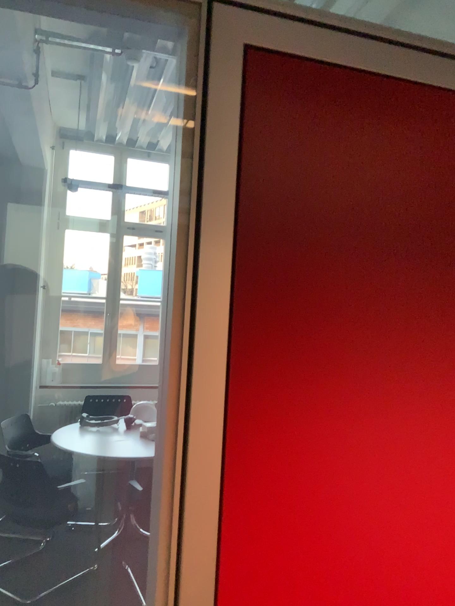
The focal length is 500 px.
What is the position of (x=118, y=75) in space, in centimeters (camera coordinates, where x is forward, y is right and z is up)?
(377, -81, 166)

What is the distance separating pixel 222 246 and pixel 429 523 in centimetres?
56

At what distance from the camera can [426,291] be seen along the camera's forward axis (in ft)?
2.66

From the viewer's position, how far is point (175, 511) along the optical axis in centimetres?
69

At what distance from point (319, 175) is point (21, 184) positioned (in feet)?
14.8

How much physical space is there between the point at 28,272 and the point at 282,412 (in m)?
4.63

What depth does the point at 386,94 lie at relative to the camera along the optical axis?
31.2 inches

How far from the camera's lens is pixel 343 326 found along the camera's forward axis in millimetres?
764

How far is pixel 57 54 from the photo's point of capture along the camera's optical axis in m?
3.45

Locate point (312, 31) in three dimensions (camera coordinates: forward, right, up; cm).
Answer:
(76, 13, 40)

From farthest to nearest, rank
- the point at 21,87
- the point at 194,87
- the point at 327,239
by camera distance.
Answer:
1. the point at 21,87
2. the point at 327,239
3. the point at 194,87

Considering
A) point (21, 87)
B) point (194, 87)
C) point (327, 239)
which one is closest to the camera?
point (194, 87)

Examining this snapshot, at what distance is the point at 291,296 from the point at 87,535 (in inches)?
140

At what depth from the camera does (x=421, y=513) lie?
0.80m

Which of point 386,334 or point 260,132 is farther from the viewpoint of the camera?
point 386,334

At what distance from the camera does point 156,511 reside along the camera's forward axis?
0.70 meters

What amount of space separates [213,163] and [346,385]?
384mm

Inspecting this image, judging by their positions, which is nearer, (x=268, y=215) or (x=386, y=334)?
(x=268, y=215)

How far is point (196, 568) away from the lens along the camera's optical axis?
0.68 m

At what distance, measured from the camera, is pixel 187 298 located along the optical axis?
27.3 inches

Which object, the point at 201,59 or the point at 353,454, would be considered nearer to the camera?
the point at 201,59

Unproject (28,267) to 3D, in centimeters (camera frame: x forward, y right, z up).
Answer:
(489, -192, 28)

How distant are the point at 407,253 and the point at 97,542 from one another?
3532mm
